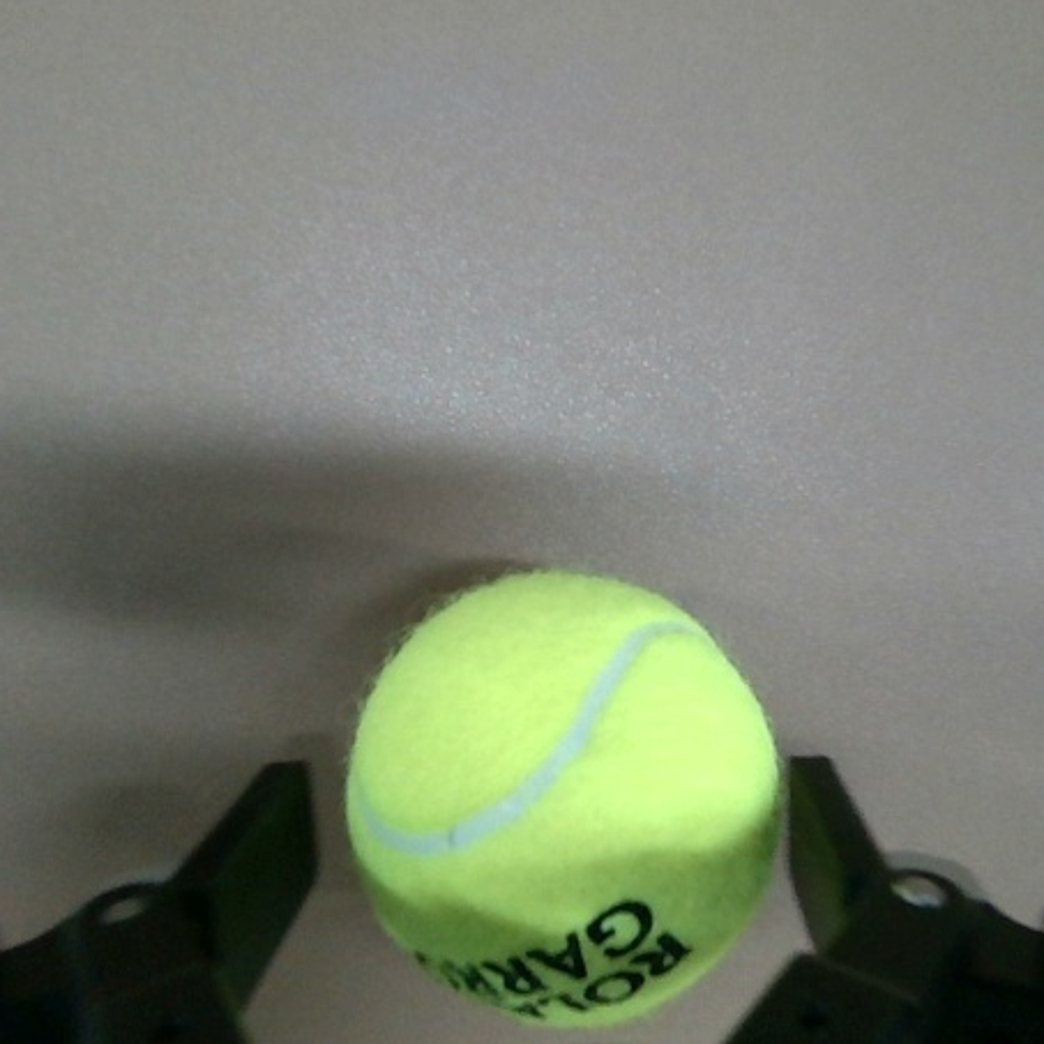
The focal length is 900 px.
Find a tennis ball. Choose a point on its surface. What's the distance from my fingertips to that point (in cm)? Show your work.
Where the fingertips would meet: pixel (552, 819), depth ~ 16.4 cm
Tennis ball: pixel (563, 789), depth ~ 11.9 cm
Forward = object depth - fingertip depth = 11.9 - 16.4 = -4.5 cm
Right of the fingertips ~ 0.4 cm
Down from the fingertips ~ -2.0 cm
Distance = sqrt(forward**2 + right**2 + down**2) = sqrt((-4.5)**2 + 0.4**2 + (-2.0)**2) = 4.9 cm
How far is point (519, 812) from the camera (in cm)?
11.9
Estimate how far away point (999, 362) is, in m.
0.179
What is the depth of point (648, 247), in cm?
16.5
